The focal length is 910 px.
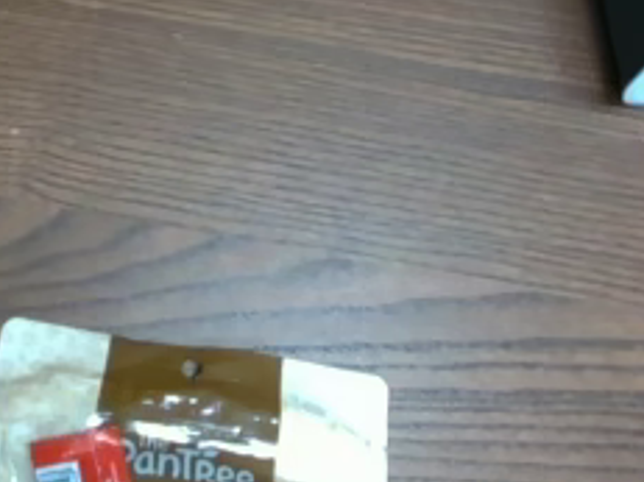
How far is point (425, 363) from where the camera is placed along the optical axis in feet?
1.265

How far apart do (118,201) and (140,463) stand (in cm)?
10.9

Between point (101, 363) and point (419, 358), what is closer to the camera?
point (101, 363)

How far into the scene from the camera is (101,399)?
33.4 centimetres

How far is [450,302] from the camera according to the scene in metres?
0.394

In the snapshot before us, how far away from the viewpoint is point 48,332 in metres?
0.347

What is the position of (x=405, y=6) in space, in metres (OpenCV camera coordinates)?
(0.033, -0.102, 0.416)

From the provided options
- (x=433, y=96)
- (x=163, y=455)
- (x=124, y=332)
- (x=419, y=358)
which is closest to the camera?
(x=163, y=455)

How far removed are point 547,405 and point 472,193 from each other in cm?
9.1

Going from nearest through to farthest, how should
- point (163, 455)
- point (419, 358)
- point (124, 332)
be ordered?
point (163, 455), point (124, 332), point (419, 358)

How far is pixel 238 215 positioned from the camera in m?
0.379

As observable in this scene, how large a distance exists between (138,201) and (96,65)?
62 millimetres

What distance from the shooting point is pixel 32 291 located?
1.150 feet

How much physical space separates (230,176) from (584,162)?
0.151 metres

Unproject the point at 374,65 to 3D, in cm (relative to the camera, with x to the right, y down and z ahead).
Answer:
(2.0, -7.5, 40.7)

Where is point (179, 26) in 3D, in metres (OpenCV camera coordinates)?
(-0.061, -0.092, 0.389)

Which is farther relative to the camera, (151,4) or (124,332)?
(151,4)

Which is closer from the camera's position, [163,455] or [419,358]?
[163,455]

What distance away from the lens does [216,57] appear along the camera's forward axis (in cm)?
39.1

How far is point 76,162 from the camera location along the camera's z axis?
366 millimetres

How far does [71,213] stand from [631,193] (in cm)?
23.6

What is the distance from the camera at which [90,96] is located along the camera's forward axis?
0.373m

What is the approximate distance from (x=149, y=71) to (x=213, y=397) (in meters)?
0.141
